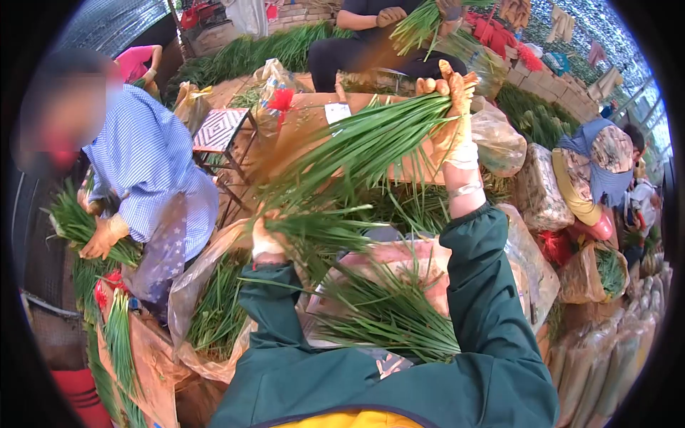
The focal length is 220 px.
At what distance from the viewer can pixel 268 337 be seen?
0.324m

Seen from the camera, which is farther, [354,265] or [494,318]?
[354,265]

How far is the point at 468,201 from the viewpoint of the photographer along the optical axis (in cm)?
28.5

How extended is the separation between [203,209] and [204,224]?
4.8cm

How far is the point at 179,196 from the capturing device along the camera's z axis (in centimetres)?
52.0

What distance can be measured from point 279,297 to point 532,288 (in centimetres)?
94.1

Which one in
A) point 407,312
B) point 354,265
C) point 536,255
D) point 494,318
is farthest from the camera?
point 536,255

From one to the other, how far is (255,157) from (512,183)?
1.510 meters

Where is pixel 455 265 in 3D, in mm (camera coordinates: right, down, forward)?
(175, 82, 308)

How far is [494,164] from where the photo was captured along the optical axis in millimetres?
946

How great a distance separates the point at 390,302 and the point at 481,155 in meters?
0.940

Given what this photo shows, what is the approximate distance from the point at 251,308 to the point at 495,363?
0.390m

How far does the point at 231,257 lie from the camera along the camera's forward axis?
81.2cm

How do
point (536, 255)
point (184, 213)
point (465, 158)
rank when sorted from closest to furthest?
point (465, 158), point (184, 213), point (536, 255)

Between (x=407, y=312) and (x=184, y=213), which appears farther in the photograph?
(x=184, y=213)

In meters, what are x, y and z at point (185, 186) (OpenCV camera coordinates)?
(-0.483, -0.081, 0.531)

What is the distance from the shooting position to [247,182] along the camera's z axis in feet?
3.390

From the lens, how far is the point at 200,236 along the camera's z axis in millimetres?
599

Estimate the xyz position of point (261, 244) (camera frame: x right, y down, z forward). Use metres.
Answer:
(-0.159, 0.060, 0.394)

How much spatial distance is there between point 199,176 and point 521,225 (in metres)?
1.296

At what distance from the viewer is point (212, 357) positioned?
1.791 feet

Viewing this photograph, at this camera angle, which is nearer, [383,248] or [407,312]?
[407,312]

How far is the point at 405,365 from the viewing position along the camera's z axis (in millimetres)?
299
